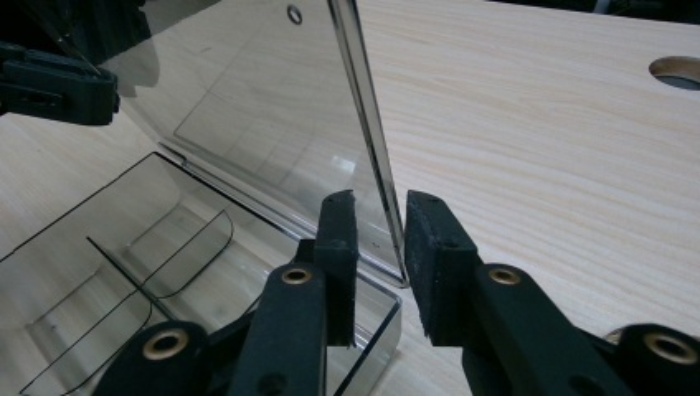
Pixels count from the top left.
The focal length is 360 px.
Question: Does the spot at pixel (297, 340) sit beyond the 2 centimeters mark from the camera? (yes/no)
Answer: yes

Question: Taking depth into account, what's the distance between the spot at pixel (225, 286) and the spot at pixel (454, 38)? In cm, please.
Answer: 31.5

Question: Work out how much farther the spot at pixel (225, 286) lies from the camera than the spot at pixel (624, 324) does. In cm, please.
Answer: 3.9

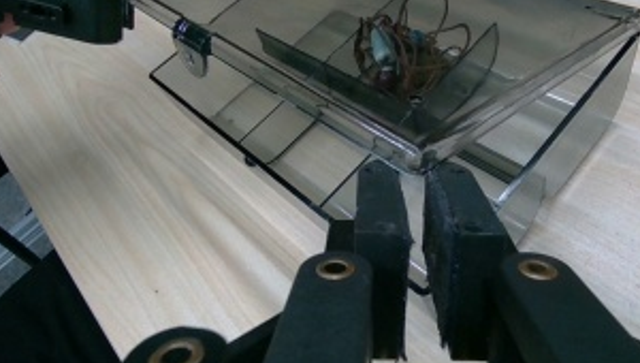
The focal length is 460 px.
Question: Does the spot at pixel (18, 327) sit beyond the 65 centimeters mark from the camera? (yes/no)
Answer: no

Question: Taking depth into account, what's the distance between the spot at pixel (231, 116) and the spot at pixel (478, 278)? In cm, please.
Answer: 21.7

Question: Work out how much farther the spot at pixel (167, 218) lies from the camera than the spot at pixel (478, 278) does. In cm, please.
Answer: 17.4

